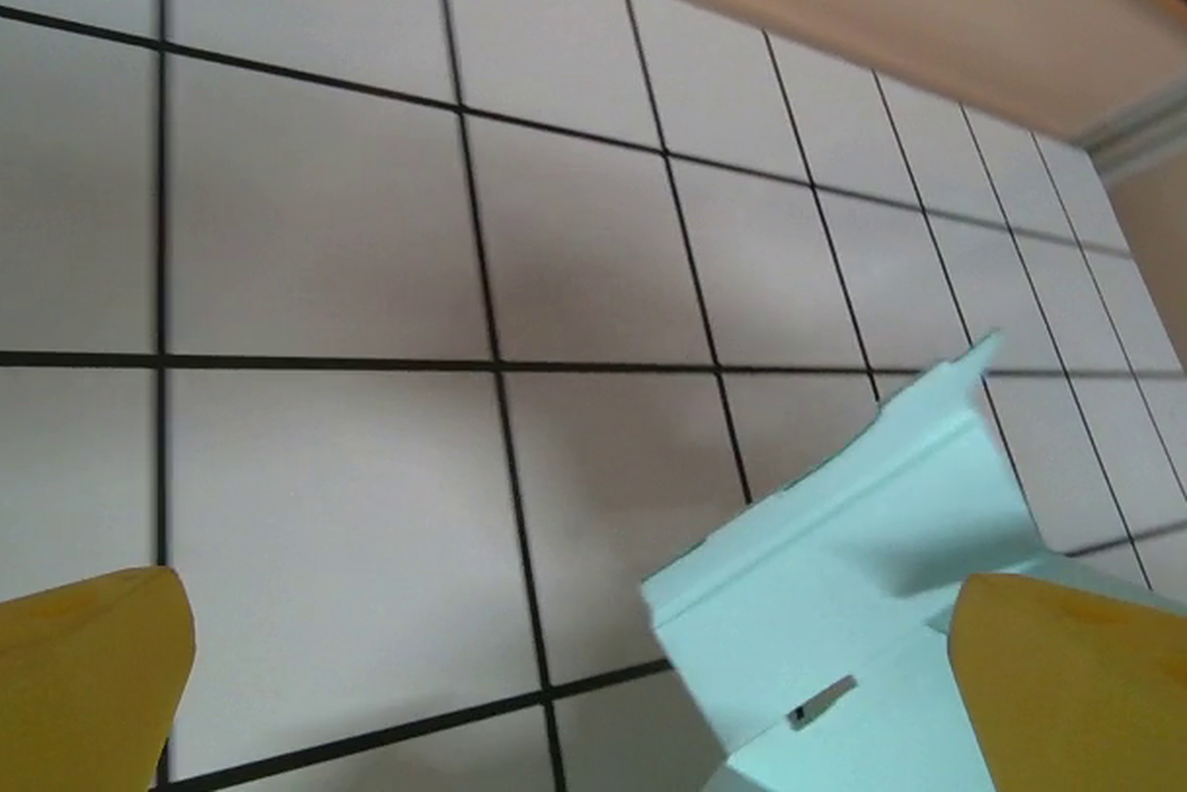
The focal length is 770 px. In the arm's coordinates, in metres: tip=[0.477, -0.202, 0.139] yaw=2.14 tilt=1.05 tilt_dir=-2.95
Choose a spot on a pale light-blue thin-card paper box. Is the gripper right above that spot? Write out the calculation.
Pale light-blue thin-card paper box: at (829, 586)
Spot straight below the gripper: (286, 667)
Offset right in the picture ≈ 0.105 m
Offset up in the picture ≈ 0.018 m
Picture right, in the arm's axes = (cos(yaw), sin(yaw)) = (cos(2.14), sin(2.14)) = (-0.539, 0.842)
Picture up, in the arm's axes = (-sin(yaw), cos(yaw)) = (-0.842, -0.539)
Move = offset right × picture right + offset up × picture up = 0.105 × (-0.539, 0.842) + 0.018 × (-0.842, -0.539) = (-0.072, 0.079) m
Goal = tip + move = (0.477, -0.202) + (-0.072, 0.079) = (0.405, -0.123) m
Distance to move = √((-0.072)² + 0.079²) = 0.107 m
Lined up (within 0.02 m)? 0.107 ≥ 0.02, so no
